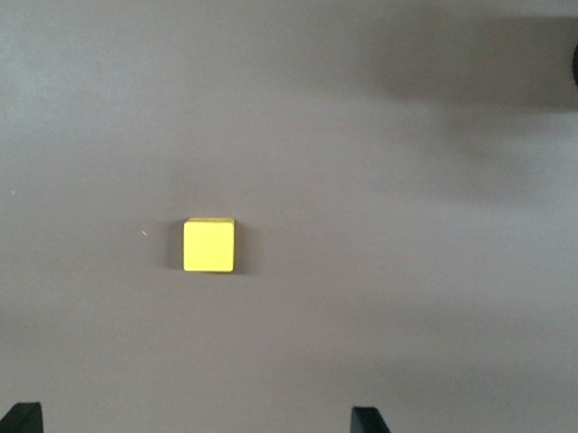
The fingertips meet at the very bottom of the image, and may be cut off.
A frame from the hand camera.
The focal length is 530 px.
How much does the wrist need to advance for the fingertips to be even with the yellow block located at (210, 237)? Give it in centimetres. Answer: 36.1
